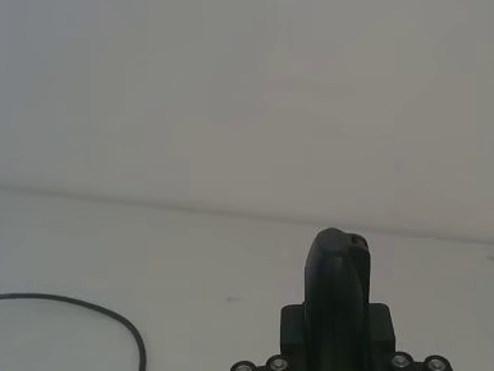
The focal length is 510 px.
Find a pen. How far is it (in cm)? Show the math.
Location: (337, 275)
Endpoints: (304, 326), (368, 327)
Size in the image = sqrt((368 - 304)^2 + (327 - 326)^2) = 64 px
Actual size: about 1.9 cm
Depth = focal length * actual size / size in the image = 510 * 1.9 / 64 = 15.1 cm
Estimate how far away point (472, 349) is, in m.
0.396
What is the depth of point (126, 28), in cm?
52.1
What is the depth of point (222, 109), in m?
0.542
